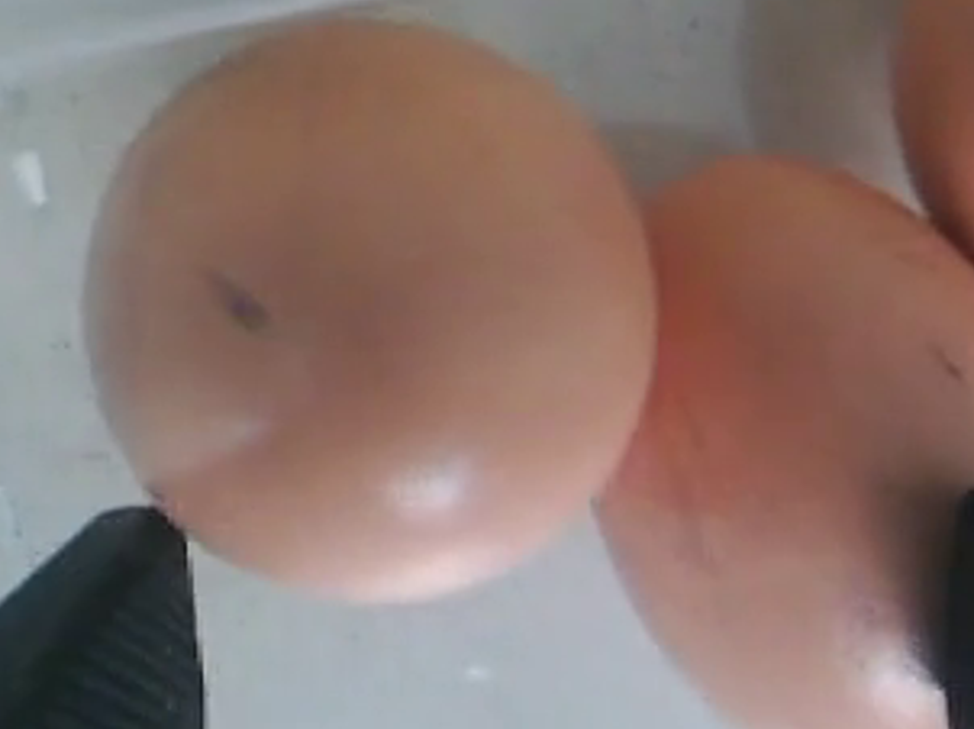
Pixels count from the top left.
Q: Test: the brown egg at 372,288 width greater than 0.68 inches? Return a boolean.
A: True
